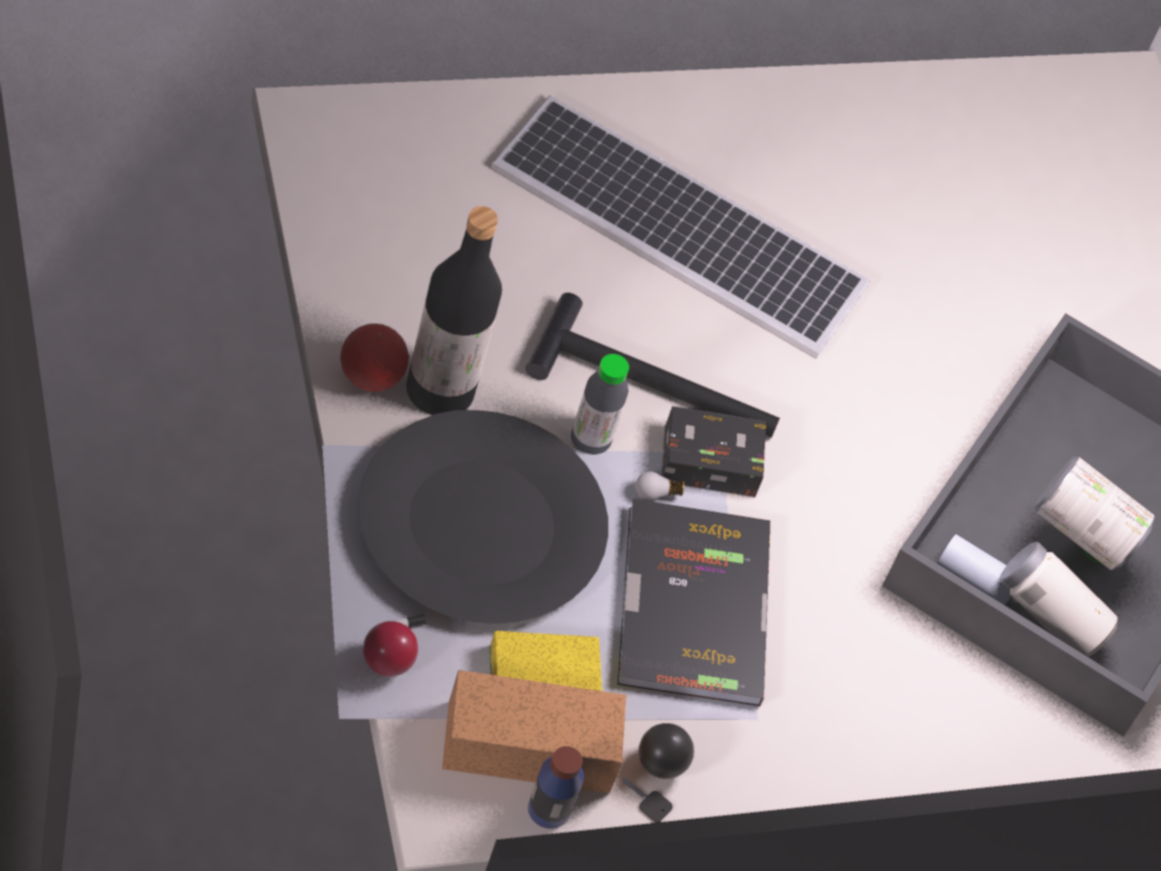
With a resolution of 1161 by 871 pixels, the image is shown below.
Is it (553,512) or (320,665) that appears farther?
(320,665)

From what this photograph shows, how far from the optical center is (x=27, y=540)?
2768mm

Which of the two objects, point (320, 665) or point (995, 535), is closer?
point (995, 535)

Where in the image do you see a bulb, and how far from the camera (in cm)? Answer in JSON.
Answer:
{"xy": [657, 487], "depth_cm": 333.9}

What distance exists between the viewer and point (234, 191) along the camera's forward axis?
436.9 cm

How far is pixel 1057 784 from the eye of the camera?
2755 mm

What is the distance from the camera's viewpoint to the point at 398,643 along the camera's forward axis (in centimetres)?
314.1

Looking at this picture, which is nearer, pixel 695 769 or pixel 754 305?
pixel 695 769

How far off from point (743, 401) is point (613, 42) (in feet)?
4.333

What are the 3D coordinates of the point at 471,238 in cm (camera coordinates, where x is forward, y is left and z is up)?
(316.1, 11.0, 19.9)

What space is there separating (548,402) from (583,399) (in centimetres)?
9.3

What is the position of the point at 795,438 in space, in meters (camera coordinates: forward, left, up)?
(3.444, -0.237, -0.004)

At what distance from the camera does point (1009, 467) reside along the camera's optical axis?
3470 millimetres

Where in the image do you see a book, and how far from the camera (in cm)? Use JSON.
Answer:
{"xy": [695, 603], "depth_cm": 327.6}

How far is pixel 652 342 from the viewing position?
3483 mm

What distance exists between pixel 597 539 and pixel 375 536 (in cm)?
23.5

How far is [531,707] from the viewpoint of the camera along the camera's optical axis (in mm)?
3113

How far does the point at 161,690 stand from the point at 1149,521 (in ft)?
4.241

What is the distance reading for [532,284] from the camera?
3499 mm
